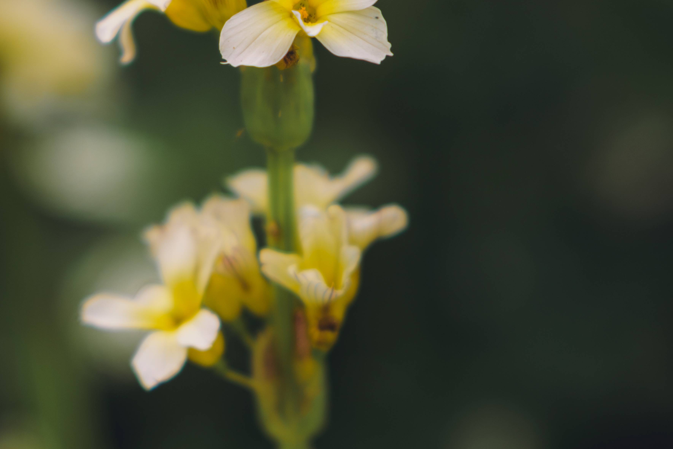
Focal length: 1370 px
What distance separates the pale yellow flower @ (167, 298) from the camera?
0.19 m.

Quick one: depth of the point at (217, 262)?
0.19 m.

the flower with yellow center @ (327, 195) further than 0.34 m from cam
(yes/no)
No.

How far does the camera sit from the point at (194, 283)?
0.18 m.

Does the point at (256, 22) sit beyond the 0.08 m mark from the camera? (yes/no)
Yes.

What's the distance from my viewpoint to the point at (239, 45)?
0.16 m.

